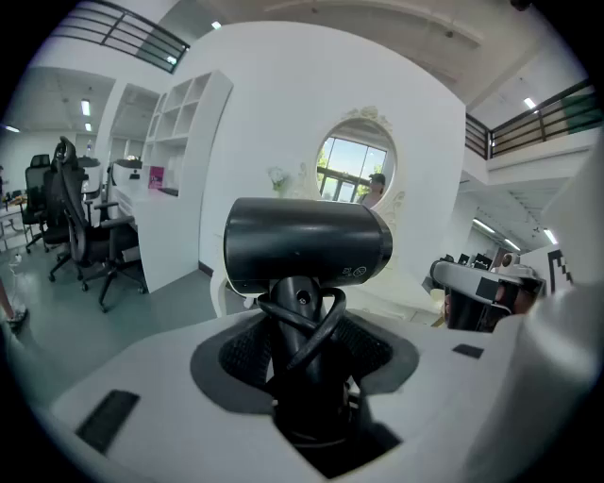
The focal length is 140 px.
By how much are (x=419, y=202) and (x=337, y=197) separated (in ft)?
1.579

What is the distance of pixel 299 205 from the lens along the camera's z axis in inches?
4.20

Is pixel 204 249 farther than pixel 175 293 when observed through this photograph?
Yes

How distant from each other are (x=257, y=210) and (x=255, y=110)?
4.229 feet

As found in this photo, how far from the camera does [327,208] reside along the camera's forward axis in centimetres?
10.7

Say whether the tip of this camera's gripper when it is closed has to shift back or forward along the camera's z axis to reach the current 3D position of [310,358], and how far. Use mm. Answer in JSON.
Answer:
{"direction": "back", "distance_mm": 37}

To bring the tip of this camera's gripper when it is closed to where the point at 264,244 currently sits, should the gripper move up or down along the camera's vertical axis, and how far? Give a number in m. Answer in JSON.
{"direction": "up", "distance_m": 0.050}

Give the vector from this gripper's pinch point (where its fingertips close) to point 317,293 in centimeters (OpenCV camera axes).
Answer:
(0.3, -1.5, -1.2)

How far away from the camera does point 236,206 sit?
0.100 meters

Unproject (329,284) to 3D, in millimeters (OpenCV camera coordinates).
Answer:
(22, 36, 112)

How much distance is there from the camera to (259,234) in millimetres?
91

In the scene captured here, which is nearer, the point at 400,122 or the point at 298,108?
the point at 400,122

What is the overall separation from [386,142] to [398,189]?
28.4 cm

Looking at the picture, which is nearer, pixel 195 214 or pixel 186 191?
pixel 186 191

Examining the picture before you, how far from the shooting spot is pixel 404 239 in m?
0.731

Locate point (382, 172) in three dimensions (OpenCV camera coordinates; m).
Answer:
(0.452, -0.386, 0.701)

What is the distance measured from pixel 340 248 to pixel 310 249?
0.074 feet

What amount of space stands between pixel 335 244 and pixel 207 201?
144.9 cm

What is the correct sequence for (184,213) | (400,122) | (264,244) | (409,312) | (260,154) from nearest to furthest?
(264,244) → (409,312) → (400,122) → (260,154) → (184,213)

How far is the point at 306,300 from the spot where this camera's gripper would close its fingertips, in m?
0.018

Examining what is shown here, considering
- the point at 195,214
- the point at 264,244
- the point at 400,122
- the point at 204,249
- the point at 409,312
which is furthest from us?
the point at 204,249

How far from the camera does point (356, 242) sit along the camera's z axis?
10.4cm

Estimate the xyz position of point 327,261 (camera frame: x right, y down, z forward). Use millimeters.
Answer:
(18, 16, 102)

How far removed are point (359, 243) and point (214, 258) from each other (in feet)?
4.850

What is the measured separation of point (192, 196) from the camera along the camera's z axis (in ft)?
3.491

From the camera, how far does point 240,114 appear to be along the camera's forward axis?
89.8 cm

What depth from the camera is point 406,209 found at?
694 mm
